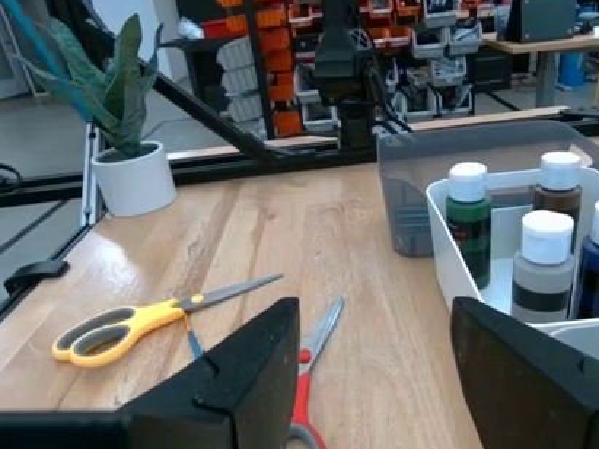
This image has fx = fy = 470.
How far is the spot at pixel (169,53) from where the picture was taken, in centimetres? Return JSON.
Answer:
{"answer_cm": 365.0}
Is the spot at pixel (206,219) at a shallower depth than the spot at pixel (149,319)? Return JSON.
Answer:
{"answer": false}
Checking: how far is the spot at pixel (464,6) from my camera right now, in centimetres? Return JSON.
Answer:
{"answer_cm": 209.1}
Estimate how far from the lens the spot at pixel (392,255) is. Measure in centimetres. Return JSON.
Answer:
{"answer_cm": 45.0}
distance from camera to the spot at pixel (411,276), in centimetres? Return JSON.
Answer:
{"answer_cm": 41.4}
